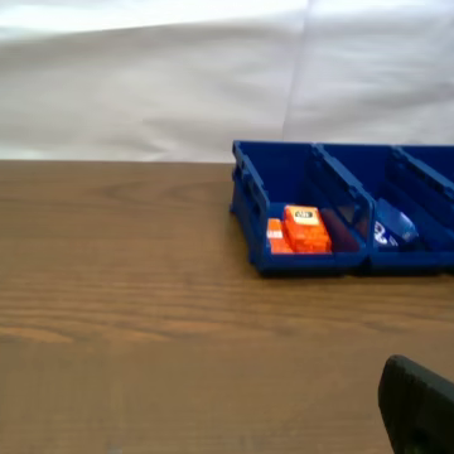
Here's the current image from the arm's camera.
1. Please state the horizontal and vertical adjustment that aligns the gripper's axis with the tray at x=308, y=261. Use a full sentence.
Aligning the claw with the tray at x=308, y=261 in gripper coordinates takes 10.6 cm to the right and 11.9 cm down.
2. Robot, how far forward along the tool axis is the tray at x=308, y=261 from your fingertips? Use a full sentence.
The axial distance from the jaws to the tray at x=308, y=261 is 25.6 cm.
